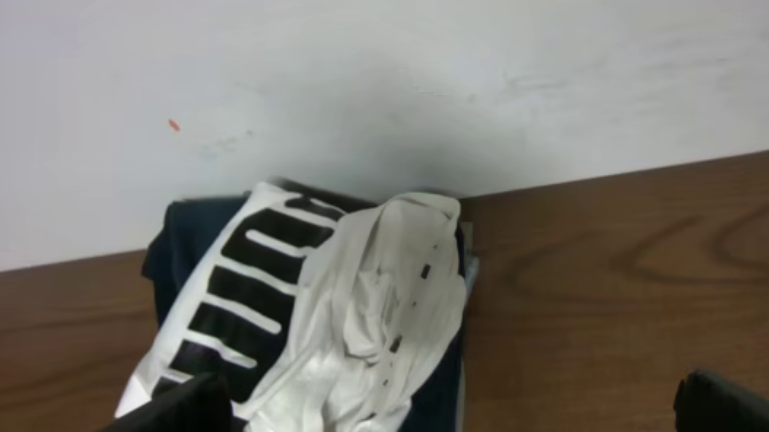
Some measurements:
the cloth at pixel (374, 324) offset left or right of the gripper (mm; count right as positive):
-55
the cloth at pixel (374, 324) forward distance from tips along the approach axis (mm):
195
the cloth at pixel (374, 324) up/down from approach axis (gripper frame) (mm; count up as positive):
-132
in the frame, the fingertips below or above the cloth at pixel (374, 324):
below
